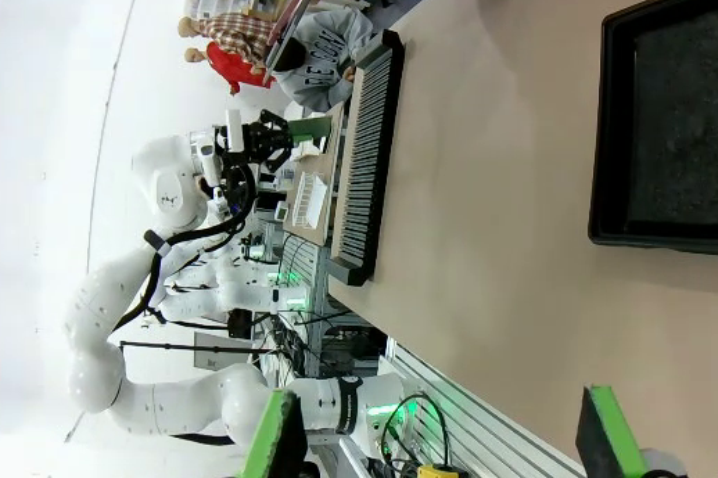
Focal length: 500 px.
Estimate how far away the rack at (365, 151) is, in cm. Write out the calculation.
True size ≈ 47.9 cm
Opposite edges: (346, 285), (381, 32)
Apparent size = sqrt((381 - 346)^2 + (285 - 32)^2) = 255 px
Depth = focal length * true size / apparent size = 500 * 47.9 / 255 = 93.9 cm
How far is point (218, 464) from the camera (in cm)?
428.1
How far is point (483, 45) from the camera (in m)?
0.618
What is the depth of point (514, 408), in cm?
49.1
